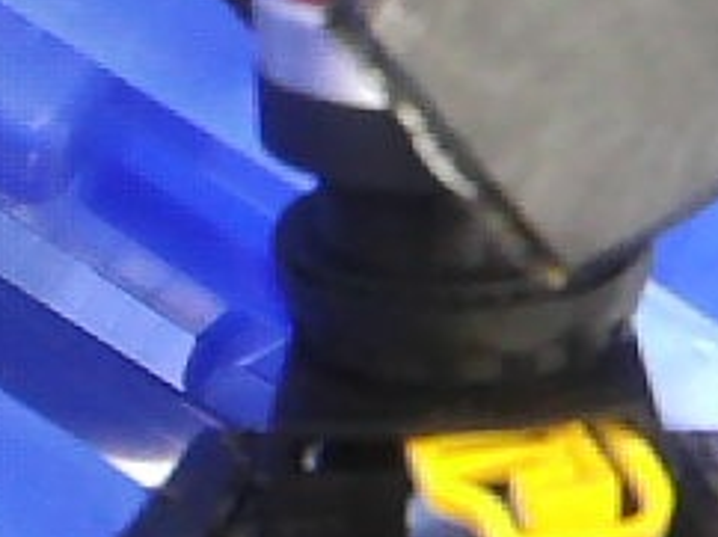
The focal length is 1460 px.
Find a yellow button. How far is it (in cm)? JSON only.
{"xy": [556, 496], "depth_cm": 10.4}
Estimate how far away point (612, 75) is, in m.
0.115
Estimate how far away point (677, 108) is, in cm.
11.9
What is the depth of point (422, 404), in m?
0.109
